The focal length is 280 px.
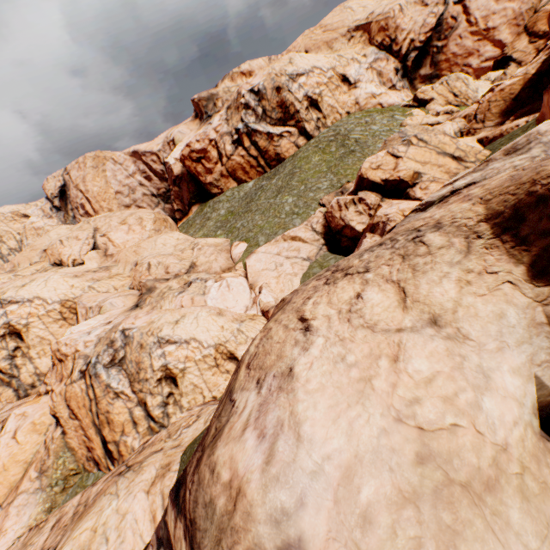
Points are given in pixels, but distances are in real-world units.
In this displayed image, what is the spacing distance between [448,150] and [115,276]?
139ft

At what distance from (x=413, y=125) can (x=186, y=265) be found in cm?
2925

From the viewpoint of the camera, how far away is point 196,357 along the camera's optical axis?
64.4ft

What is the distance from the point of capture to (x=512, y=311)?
153 cm

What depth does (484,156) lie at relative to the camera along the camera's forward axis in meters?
24.4

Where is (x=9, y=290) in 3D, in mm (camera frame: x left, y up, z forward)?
(32159, -1922, 33250)

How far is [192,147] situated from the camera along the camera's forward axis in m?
53.6

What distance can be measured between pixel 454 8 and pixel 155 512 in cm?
7407

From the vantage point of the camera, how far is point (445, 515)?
3.19 feet

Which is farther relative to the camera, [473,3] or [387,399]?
[473,3]

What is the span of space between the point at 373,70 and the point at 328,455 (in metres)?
66.3

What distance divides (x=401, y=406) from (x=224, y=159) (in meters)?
56.2

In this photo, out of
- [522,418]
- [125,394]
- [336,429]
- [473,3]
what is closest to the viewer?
[336,429]

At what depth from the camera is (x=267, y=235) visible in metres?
33.8

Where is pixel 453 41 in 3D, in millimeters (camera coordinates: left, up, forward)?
(-32098, 41998, 49500)

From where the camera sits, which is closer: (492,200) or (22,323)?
(492,200)

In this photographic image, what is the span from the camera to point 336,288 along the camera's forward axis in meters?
2.70

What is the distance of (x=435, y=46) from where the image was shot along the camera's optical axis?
5066 centimetres

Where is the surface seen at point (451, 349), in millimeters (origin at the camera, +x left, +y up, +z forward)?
(-934, -393, 1455)

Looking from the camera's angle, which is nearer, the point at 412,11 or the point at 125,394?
the point at 125,394

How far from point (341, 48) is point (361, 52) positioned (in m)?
5.20

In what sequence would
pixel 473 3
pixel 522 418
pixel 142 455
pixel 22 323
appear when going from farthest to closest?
pixel 473 3 > pixel 22 323 > pixel 142 455 > pixel 522 418

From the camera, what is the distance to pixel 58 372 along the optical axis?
23.1 metres
